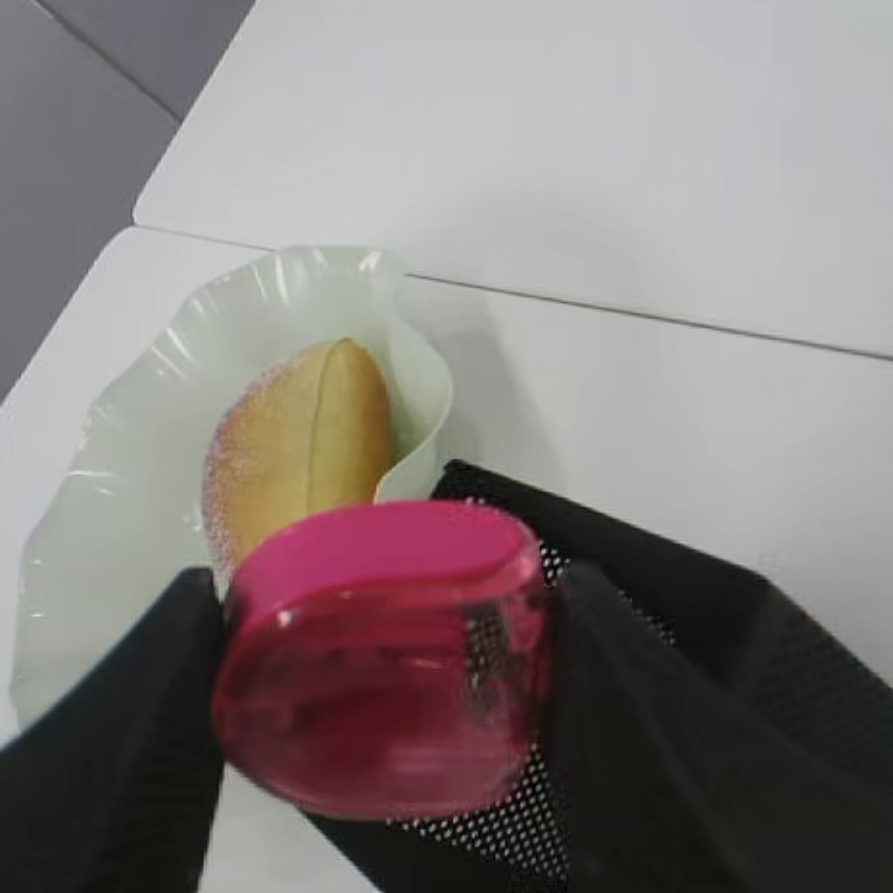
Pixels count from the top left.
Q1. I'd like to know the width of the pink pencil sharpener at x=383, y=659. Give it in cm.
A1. 3.6 centimetres

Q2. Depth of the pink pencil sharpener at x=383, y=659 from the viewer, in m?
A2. 0.104 metres

